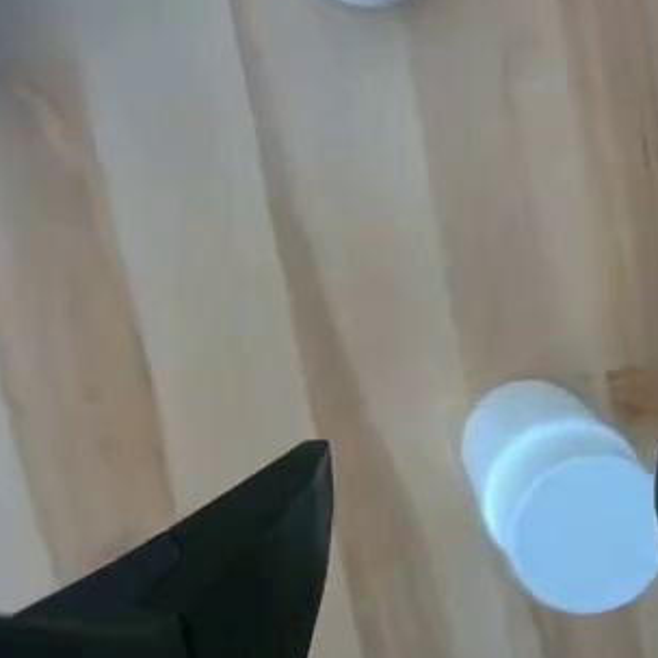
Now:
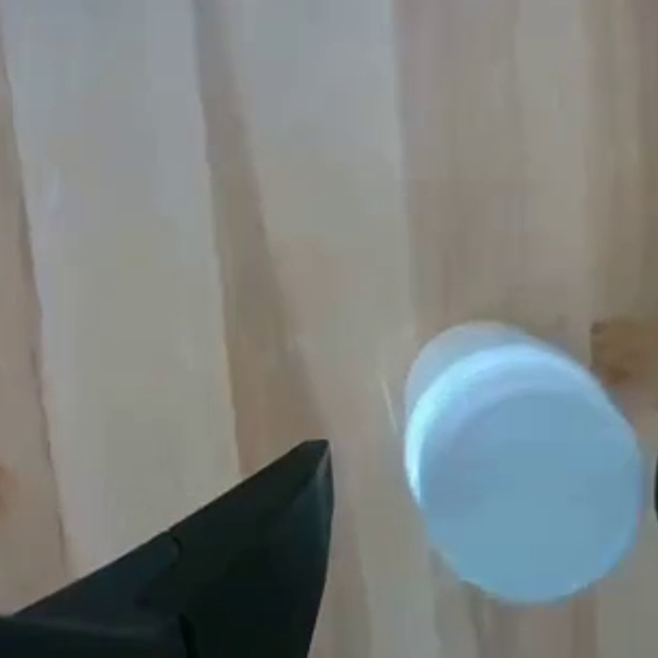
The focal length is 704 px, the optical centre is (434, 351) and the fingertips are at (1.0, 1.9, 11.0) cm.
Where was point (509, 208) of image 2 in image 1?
[530, 287]
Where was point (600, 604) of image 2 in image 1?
[640, 607]
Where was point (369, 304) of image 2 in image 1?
[426, 377]
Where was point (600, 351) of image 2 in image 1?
[616, 392]
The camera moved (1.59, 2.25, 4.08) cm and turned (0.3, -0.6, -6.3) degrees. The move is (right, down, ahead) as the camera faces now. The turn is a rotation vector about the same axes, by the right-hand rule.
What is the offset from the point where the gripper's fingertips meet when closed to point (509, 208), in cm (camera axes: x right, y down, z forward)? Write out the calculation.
In image 1: (530, 287)
Lens distortion: small
With the camera's turn undone = (530, 287) rotated by (-0.3, 0.6, 6.3) degrees = (544, 302)
Disparity in y = 302 − 208 = 94 px
Pixels from centre = 302 − 351 = -49 px
Depth = (focal length × move down − pixels from centre × move ahead) ÷ disparity = (704 × 2.25 − (-49) × 4.08) ÷ 94 = (1584 − (-199.92)) ÷ 94 = 1783.92 ÷ 94 = 19.0 cm
Right of the camera = (x − centre x) × depth ÷ focal length = (509 − 434) × 19.0 ÷ 704 = 2.0 cm
Down from the camera = (y − centre y) × depth ÷ focal length = (208 − 351) × 19.0 ÷ 704 = -3.9 cm
From the fingertips = (right, down, depth) − fingertips = (2.0, -3.9, 19.0) − (1.0, 1.9, 11.0) = (1.0, -5.8, 8.0) cm
Between the fingers? no
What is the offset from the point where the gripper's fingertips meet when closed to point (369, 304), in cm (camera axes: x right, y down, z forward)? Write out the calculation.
In image 1: (426, 377)
Lens distortion: small
With the camera's turn undone = (426, 377) rotated by (-0.3, 0.6, 6.3) degrees = (430, 380)
Disparity in y = 380 − 304 = 76 px
Pixels from centre = 380 − 351 = 29 px
Depth = (focal length × move down − pixels from centre × move ahead) ÷ disparity = (704 × 2.25 − 29 × 4.08) ÷ 76 = (1584 − 118.32) ÷ 76 = 1465.68 ÷ 76 = 19.3 cm
Right of the camera = (x − centre x) × depth ÷ focal length = (369 − 434) × 19.3 ÷ 704 = -1.8 cm
Down from the camera = (y − centre y) × depth ÷ focal length = (304 − 351) × 19.3 ÷ 704 = -1.3 cm
From the fingertips = (right, down, depth) − fingertips = (-1.8, -1.3, 19.3) − (1.0, 1.9, 11.0) = (-2.8, -3.2, 8.3) cm
Between the fingers? no
